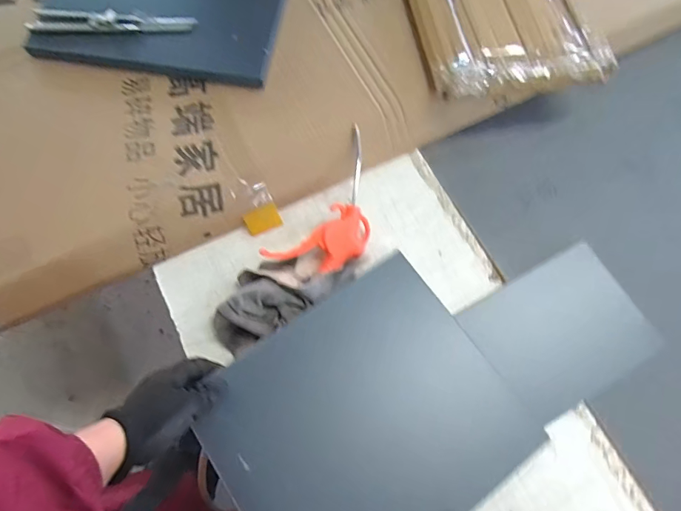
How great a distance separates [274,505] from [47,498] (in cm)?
20.5

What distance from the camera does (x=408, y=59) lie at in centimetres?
58.6

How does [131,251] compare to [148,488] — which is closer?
[148,488]

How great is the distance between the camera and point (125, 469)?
37.1cm

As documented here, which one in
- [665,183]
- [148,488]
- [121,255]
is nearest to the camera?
[148,488]

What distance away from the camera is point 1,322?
1.691ft

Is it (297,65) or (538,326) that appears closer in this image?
(538,326)

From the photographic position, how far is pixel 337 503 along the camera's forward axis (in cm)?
44.2

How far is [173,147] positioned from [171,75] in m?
0.10

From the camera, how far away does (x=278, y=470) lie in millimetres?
446

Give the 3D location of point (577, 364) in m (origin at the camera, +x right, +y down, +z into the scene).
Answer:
(0.269, 0.124, 0.505)

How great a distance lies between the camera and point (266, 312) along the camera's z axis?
1.708ft

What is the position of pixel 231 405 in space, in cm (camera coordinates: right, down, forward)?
(-11.1, 15.3, 45.4)

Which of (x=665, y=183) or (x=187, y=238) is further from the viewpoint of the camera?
(x=665, y=183)

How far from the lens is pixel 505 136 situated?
0.63m

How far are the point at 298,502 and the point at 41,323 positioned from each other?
107.3 cm

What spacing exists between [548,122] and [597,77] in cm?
8.3

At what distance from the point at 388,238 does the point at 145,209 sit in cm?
29.5

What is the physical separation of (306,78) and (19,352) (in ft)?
3.83

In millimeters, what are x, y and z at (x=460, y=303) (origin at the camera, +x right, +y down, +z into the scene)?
(146, 58, 542)

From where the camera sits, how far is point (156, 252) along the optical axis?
0.54m

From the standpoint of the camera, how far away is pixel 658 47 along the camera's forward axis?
26.18 inches

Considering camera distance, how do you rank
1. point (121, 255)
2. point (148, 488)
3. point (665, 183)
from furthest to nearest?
point (665, 183) > point (121, 255) > point (148, 488)
